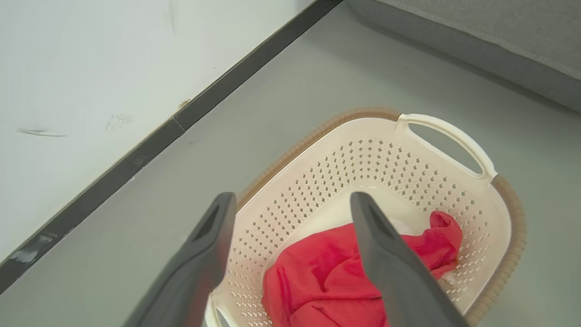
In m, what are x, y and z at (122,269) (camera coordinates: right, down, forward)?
(-0.269, 0.172, 0.464)

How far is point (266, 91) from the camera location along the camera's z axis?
0.588 meters

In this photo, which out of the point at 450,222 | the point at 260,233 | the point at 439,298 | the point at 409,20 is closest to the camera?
the point at 439,298

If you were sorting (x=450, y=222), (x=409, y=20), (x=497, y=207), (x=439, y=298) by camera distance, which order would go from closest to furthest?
(x=439, y=298) → (x=497, y=207) → (x=450, y=222) → (x=409, y=20)

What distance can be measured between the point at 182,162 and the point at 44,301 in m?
0.315

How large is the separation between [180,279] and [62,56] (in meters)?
0.436

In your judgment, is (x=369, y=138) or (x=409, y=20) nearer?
(x=369, y=138)

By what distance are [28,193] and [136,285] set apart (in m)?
0.220

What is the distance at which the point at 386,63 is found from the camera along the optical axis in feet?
1.852

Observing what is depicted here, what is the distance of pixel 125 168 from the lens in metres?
0.530

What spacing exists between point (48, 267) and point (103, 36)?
1.332ft

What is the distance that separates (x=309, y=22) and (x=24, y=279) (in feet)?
2.415

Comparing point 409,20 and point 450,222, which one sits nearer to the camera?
point 450,222

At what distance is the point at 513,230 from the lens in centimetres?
23.9

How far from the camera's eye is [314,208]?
1.387 feet

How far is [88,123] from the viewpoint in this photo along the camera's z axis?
442 mm

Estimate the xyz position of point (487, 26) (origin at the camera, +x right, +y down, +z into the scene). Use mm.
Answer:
(266, -185, 368)

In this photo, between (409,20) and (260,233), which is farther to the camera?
(409,20)

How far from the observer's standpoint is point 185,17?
448mm

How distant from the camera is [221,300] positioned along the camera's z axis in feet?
0.905

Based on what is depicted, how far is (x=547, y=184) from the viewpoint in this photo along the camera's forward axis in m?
0.399

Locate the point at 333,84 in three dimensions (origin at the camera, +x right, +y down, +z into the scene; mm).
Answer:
(85, -154, 563)

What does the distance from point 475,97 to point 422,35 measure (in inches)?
5.75
